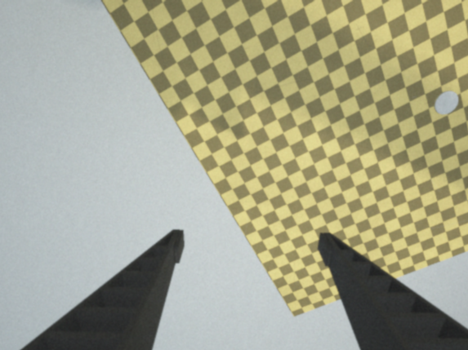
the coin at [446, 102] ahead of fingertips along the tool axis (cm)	11.6
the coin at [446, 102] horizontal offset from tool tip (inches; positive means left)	-6.6
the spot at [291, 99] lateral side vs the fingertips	right
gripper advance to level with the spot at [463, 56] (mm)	118
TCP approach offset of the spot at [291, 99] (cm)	11.9
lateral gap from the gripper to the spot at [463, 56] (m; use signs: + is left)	-0.174
